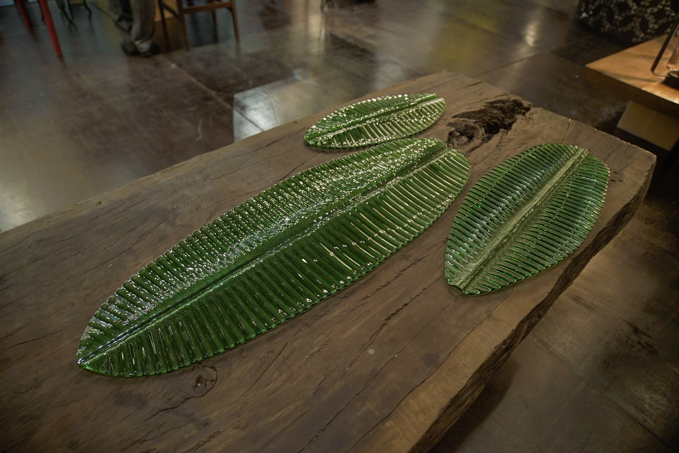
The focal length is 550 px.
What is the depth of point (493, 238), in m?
0.873
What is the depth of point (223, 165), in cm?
99.1
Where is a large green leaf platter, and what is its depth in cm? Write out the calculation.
Pixel: (273, 258)
Edges: (80, 363), (460, 154)
Apparent span = √((460 − 80)² + (363 − 154)²) = 434 px
Physical span ≈ 63.0 cm
Distance from the camera = focal length × physical span ÷ apparent span = 550 × 63.0 ÷ 434 = 79.8 cm
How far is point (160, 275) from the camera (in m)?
0.763
